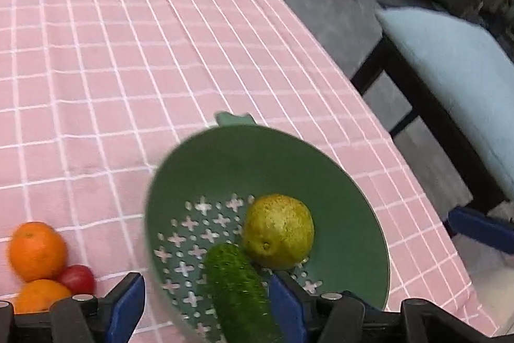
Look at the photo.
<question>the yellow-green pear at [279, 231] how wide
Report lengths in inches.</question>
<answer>2.4 in</answer>
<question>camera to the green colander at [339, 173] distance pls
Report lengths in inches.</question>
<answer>12.7 in</answer>
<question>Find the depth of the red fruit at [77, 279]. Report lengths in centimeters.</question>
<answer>26.0 cm</answer>
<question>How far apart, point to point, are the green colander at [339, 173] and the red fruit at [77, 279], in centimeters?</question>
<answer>22.9 cm</answer>
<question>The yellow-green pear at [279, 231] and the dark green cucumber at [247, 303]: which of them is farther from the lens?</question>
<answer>the yellow-green pear</answer>
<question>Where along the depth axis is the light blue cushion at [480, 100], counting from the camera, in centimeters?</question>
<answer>52.1 cm</answer>
